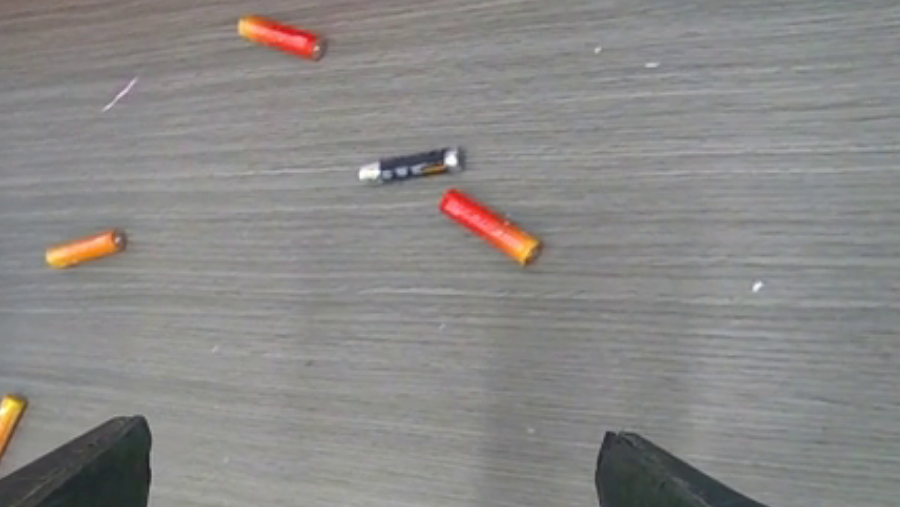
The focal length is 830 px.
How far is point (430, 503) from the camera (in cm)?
31.2
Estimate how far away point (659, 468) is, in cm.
11.9
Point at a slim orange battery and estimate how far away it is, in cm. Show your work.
Pixel: (463, 209)
Edges: (443, 195), (535, 255)
Size in pixels = sqrt((535 - 443)**2 + (255 - 195)**2) = 110 px
True size ~ 4.3 cm
Depth = focal length * true size / size in pixels = 830 * 4.3 / 110 = 32.4 cm
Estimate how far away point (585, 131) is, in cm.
30.7
